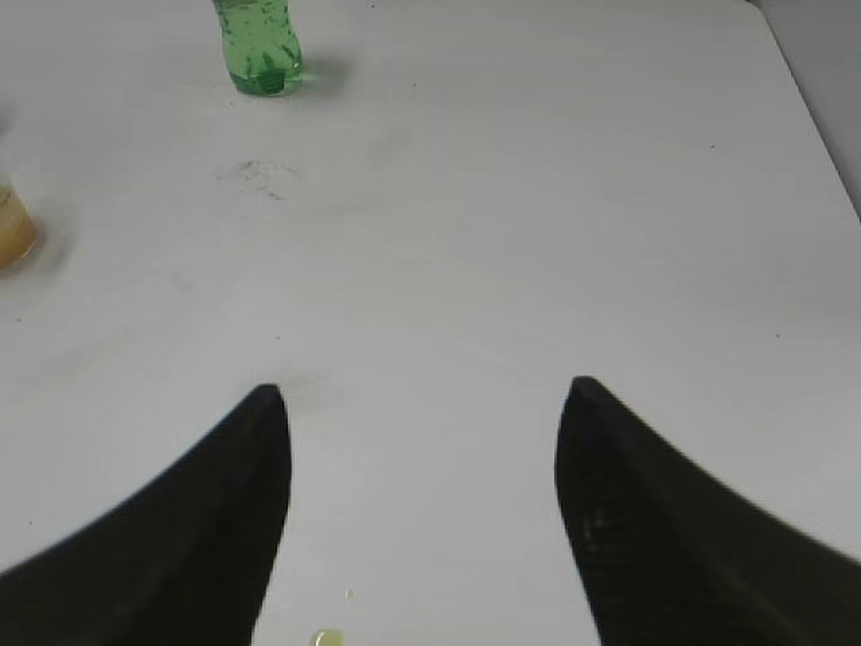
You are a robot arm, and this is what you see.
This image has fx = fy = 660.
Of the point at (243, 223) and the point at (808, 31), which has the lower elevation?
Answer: point at (243, 223)
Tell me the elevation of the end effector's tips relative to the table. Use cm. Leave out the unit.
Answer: 21.6
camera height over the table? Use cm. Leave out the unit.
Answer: 32.8
